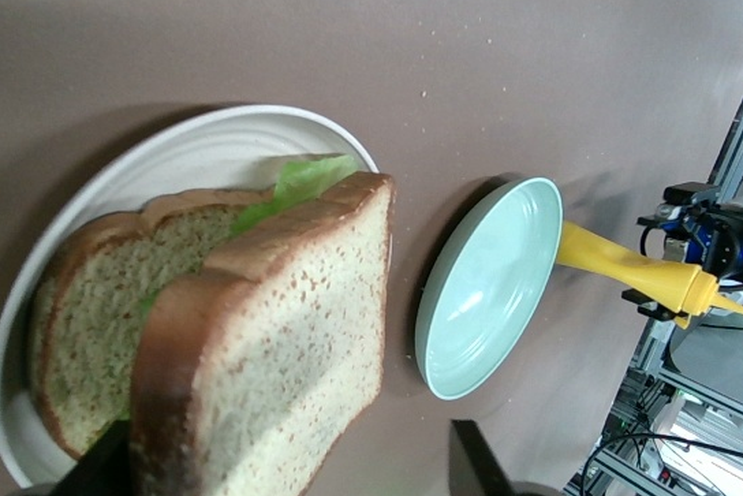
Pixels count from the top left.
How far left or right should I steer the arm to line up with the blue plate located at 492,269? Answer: 15.3 cm right
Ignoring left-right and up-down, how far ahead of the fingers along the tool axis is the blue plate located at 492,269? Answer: Approx. 30.7 cm
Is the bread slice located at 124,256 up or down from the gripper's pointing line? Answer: Up
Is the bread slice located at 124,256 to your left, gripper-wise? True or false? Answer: True
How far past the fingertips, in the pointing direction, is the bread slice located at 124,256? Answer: Approx. 3.0 cm
